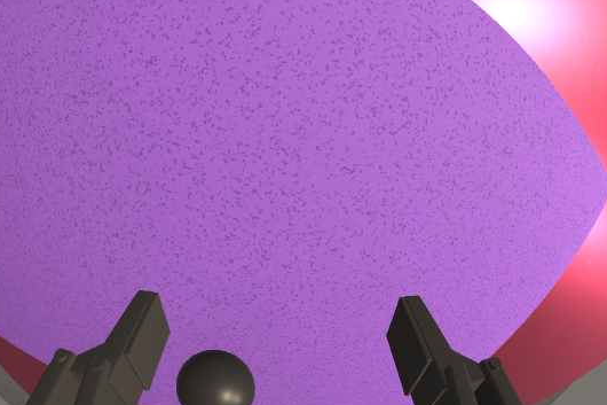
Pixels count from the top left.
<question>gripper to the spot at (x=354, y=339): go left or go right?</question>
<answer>right</answer>
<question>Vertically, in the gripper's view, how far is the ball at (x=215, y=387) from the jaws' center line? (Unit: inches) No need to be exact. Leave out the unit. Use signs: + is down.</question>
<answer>3</answer>
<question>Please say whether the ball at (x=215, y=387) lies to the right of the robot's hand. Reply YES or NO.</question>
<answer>NO</answer>
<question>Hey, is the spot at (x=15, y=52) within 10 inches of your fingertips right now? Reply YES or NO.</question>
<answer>YES</answer>
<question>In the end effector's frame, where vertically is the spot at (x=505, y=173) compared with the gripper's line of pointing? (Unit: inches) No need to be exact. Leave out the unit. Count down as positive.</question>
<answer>-2</answer>
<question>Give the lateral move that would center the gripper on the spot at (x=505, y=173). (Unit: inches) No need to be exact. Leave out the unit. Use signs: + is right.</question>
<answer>5</answer>
